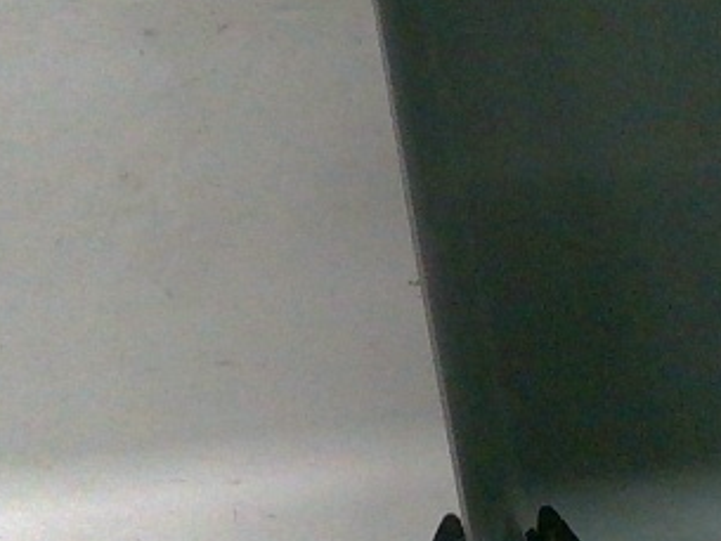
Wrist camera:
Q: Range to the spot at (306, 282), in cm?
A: 23.7 cm
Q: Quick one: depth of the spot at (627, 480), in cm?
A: 10.4 cm
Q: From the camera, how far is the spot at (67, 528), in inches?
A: 7.9 in
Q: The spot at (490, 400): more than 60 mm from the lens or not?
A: Yes
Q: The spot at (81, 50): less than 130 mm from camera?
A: No
